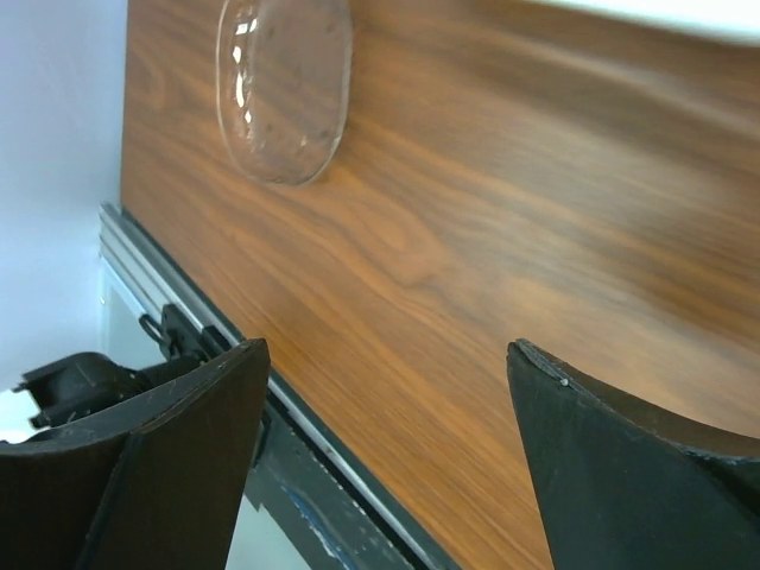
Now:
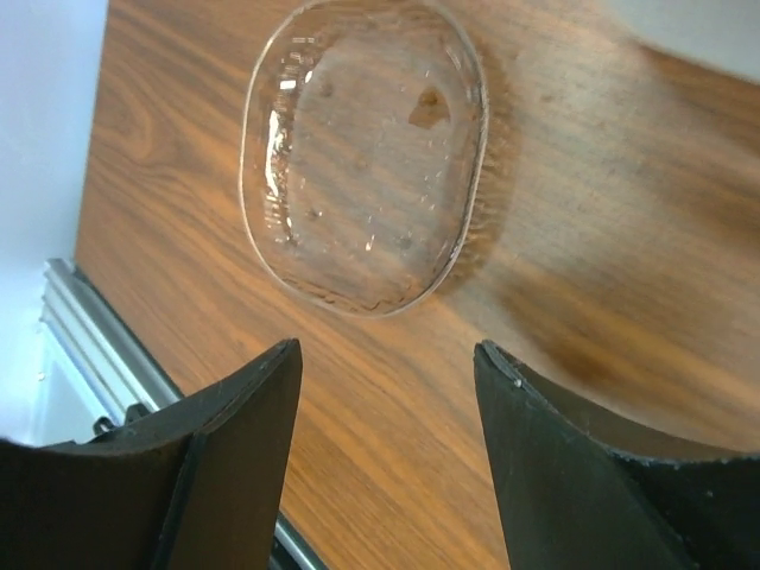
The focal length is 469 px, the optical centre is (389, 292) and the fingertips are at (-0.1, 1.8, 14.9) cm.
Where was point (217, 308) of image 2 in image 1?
[217, 213]
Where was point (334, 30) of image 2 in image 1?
out of view
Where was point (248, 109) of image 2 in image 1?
[219, 53]
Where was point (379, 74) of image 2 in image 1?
[298, 13]
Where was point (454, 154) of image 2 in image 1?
[345, 64]
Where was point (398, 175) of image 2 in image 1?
[316, 86]
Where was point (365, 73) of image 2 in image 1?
[290, 14]
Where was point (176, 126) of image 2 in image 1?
[179, 77]
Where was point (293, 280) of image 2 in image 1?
[256, 174]
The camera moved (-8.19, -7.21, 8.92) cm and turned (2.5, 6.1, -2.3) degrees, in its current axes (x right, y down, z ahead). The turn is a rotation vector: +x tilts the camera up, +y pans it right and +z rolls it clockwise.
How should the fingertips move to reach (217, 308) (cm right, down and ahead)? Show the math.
In image 1: (217, 213)
Lens distortion: small
With the camera's turn undone = (217, 213) rotated by (-2.5, -6.1, 2.3) degrees = (162, 223)
Shift in y = 223 - 308 = -85 px
Pixels from centre = 223 - 292 = -69 px
Depth = (focal length * move down - pixels from centre * move ahead) / shift = (469 * (-7.21) - (-69) * 8.92) / (-85) = (-3381.49 - (-615.48)) / (-85) = -2766.01 / (-85) = 32.5 cm
Right of the camera = (x - centre x) * depth / focal length = (217 - 389) * 32.5 / 469 = -11.9 cm
Down from the camera = (y - centre y) * depth / focal length = (308 - 292) * 32.5 / 469 = 1.1 cm
From the fingertips = (right, down, depth) - fingertips = (-11.9, 1.1, 32.5) - (-0.1, 1.8, 14.9) = (-11.8, -0.7, 17.6) cm
Between the fingers? no
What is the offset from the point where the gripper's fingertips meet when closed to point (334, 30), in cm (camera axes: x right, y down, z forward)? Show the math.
In image 1: out of view, so can't triangulate
Estimated depth ~ 23.3 cm
Right of the camera ~ -2.8 cm
Down from the camera ~ -13.2 cm
From the fingertips = (right, down, depth) - fingertips = (-2.8, -13.2, 23.3) - (-0.1, 1.8, 14.9) = (-2.7, -15.0, 8.4) cm
Between the fingers? no
